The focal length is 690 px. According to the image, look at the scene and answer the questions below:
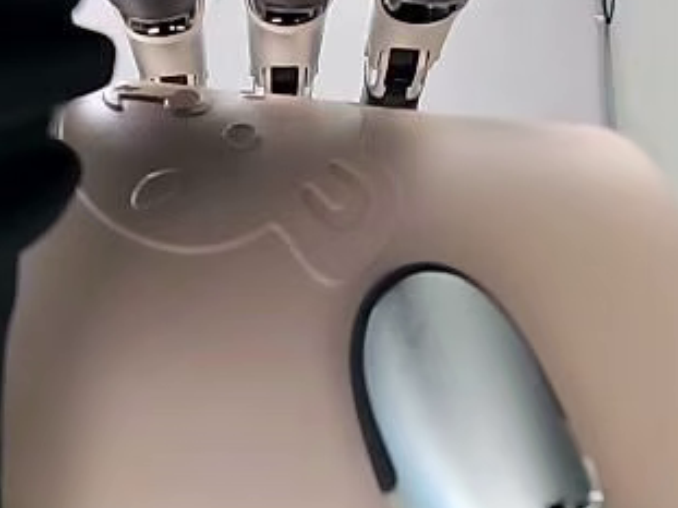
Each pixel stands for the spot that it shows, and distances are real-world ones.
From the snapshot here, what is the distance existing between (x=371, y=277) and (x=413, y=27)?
0.168ft

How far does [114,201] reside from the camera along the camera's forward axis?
98mm

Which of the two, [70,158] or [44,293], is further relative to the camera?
[44,293]

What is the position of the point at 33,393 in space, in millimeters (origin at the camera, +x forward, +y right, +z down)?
(91, -42, 19)

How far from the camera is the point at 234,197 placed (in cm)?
10.0

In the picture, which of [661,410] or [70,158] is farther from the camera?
[661,410]

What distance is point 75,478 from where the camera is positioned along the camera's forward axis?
0.092 metres

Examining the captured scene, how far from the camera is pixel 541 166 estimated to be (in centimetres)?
10.9

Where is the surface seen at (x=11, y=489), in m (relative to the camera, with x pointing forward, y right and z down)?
(0.090, -0.045, 0.032)

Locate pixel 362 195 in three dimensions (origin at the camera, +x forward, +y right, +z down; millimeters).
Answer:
(101, 3, -9)

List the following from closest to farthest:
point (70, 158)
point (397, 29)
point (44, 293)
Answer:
point (70, 158) → point (44, 293) → point (397, 29)

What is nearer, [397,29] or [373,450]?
[373,450]

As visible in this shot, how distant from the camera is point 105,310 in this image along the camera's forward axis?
95 mm

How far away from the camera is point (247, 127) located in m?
0.105

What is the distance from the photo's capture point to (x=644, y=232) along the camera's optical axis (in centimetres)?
11.0

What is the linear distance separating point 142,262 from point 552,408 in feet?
0.189

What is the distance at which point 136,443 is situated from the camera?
0.095m

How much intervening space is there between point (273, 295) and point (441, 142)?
1.35 inches

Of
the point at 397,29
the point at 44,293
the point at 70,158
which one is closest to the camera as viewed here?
the point at 70,158

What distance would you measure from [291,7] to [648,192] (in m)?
0.063

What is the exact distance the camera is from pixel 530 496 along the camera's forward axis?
8.1cm

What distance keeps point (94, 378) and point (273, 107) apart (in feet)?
0.165
